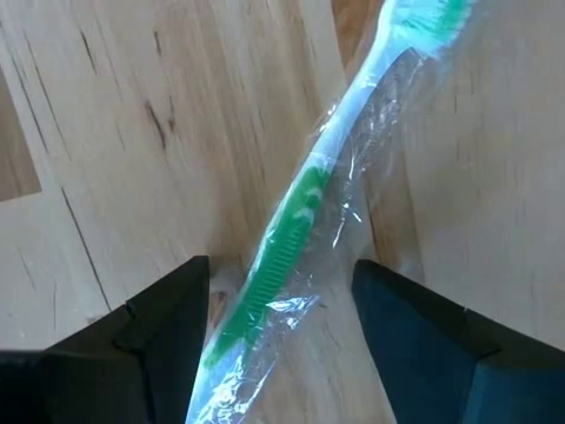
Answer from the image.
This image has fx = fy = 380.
Is the gap between the camera and the spot at pixel (559, 32) smaller than 3.6 centimetres? Write 1 for yes and 0 for no.
0
How far away does the spot at pixel (261, 169) sit from the point where this was shot in cm?
9.4 centimetres
Which sits in front relative to the camera, the spot at pixel (409, 60) or the spot at pixel (446, 377)?
the spot at pixel (446, 377)
I'd like the distance from the camera to the spot at pixel (27, 322). Use cm.
10.0 centimetres
Depth estimate for the spot at pixel (301, 351), please. Use cm.
10.5 centimetres
Let me check the distance from the spot at pixel (446, 377) to the spot at pixel (559, 32). Use cm.
8.0 centimetres
